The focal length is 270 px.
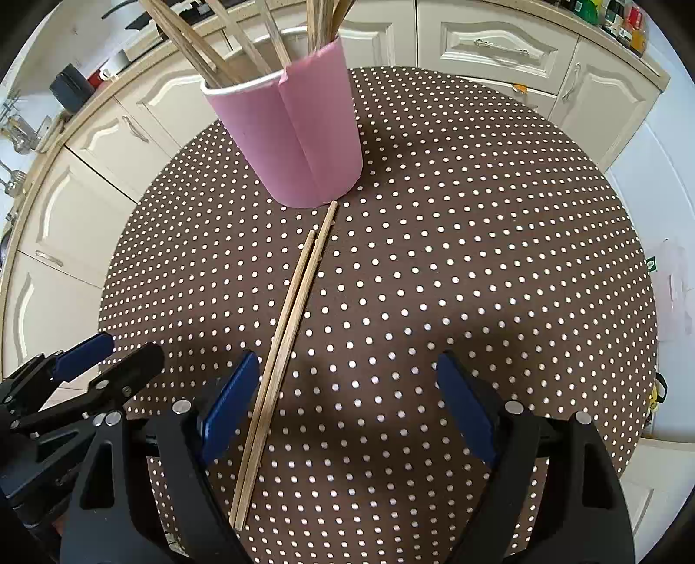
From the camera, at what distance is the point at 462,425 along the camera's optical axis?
82 mm

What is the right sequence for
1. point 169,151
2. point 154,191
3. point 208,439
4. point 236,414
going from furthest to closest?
point 169,151 → point 154,191 → point 236,414 → point 208,439

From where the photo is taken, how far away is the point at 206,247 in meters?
0.20

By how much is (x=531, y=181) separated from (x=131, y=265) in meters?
0.38

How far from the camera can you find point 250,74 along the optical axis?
12.4 centimetres

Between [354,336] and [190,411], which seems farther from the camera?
[354,336]

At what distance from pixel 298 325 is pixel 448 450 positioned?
4.78 inches

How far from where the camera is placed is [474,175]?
177mm

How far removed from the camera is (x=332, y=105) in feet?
0.39

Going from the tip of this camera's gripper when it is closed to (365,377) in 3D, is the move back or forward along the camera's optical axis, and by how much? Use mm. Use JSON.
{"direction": "forward", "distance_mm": 20}

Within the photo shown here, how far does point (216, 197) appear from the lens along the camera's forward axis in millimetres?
210

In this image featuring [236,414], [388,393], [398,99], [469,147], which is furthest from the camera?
[398,99]

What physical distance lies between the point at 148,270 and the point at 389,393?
233 mm

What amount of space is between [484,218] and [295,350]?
156 millimetres

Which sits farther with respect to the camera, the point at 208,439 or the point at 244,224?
the point at 244,224

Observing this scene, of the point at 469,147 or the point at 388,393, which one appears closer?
the point at 388,393

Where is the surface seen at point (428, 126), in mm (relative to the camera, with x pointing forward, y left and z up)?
(198, -71, 138)

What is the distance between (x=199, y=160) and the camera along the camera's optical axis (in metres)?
0.23

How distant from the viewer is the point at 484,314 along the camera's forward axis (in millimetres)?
149

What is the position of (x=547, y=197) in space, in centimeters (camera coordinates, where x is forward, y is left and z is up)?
(16.3, -16.2, 6.9)

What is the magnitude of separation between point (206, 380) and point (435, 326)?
0.16 m

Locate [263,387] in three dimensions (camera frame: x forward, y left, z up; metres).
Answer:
(0.152, 0.052, -0.065)

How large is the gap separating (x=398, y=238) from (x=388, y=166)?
0.208 feet

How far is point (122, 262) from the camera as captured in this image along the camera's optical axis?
0.708 feet

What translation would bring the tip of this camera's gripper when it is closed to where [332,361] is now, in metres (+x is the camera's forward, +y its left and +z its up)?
(0.026, 0.009, -0.010)

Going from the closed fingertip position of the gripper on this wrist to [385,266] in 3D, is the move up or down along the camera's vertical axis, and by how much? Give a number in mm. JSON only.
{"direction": "up", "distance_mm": 47}

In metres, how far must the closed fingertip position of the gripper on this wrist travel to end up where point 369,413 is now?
0.04
